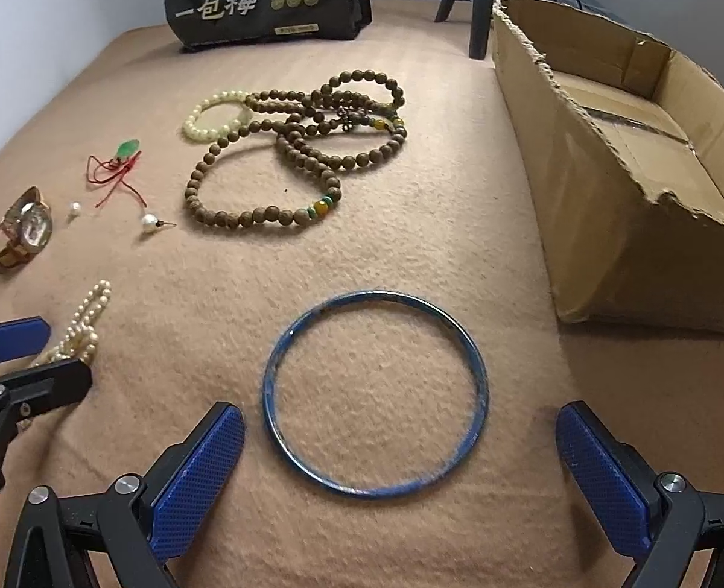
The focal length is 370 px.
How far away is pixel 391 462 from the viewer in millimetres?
99

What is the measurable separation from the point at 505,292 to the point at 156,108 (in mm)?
298

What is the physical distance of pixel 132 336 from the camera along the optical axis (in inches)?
5.06

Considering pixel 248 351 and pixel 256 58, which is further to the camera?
pixel 256 58

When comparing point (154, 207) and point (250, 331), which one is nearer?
point (250, 331)

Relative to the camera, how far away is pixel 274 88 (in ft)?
0.77

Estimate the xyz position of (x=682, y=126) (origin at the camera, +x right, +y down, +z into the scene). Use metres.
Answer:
(0.244, -0.133, 0.185)

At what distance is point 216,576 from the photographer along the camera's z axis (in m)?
0.08

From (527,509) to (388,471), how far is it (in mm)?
43

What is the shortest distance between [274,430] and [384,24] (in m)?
0.40

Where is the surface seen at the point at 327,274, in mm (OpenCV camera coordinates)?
(-13, -7, 137)

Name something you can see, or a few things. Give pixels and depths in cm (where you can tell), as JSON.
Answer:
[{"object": "pearl necklace", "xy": [84, 324]}, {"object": "open cardboard box", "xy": [648, 167], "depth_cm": 16.1}, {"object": "blue bangle", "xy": [375, 393]}]

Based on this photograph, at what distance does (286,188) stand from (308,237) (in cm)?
3.5

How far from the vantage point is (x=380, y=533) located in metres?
0.09

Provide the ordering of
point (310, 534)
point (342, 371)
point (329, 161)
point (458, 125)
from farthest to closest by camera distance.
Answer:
point (458, 125)
point (329, 161)
point (342, 371)
point (310, 534)

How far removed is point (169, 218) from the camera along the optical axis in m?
0.16

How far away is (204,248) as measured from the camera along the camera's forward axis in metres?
0.15

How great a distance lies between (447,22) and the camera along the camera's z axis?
332 millimetres
